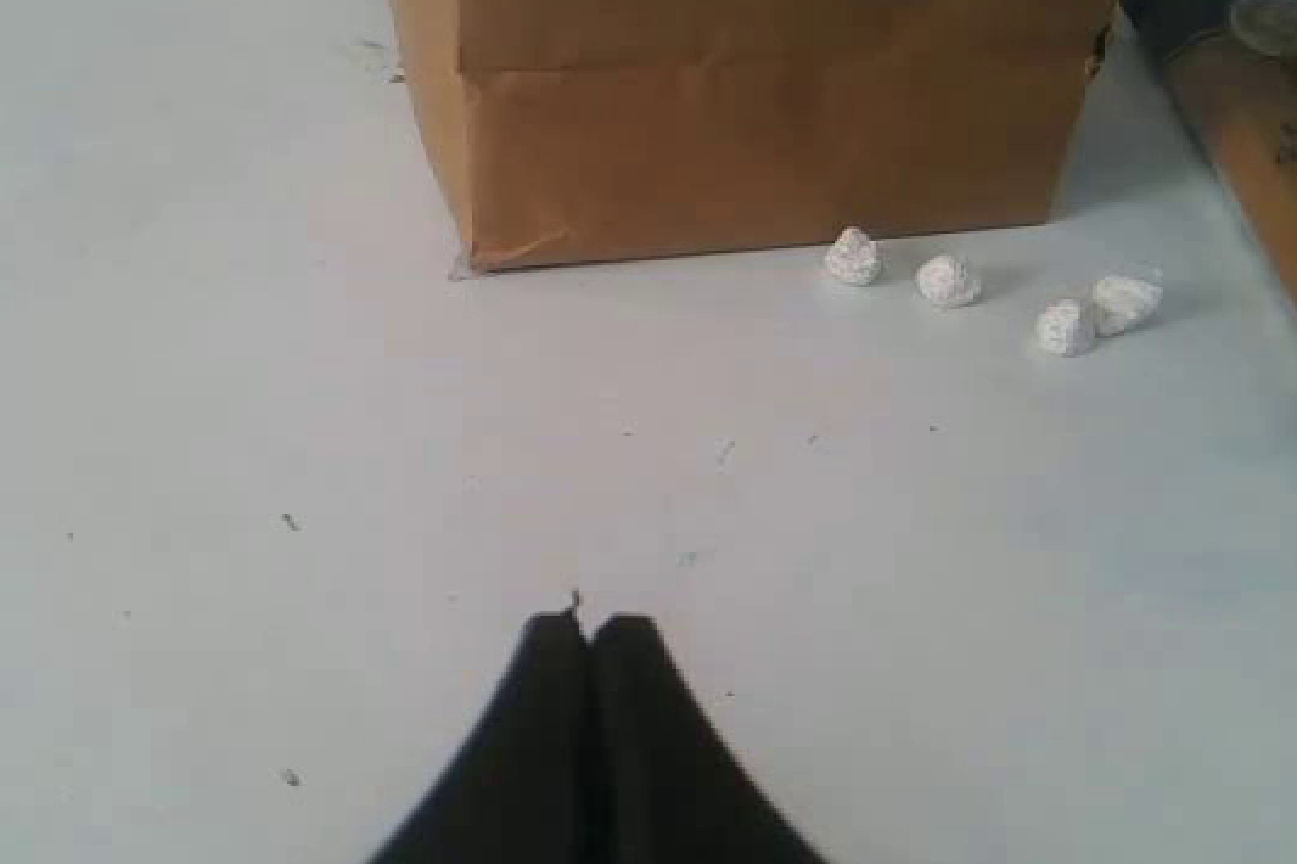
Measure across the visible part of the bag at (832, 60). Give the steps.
Actual size ≈ 23.1 cm
Endpoints: (405, 60), (1088, 60)
Apparent size = 1088 − 405 = 683 px
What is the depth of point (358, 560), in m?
0.315
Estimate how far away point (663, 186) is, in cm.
39.2
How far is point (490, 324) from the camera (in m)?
0.393
